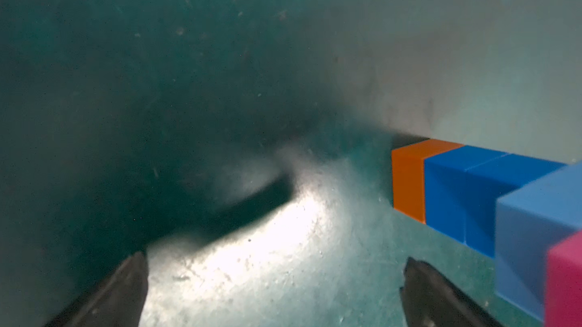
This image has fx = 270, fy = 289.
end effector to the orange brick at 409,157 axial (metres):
0.047
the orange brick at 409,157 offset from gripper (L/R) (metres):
0.064 right
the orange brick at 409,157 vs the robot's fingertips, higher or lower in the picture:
higher
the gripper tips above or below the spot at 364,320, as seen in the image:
above
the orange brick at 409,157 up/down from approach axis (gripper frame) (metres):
0.016 up
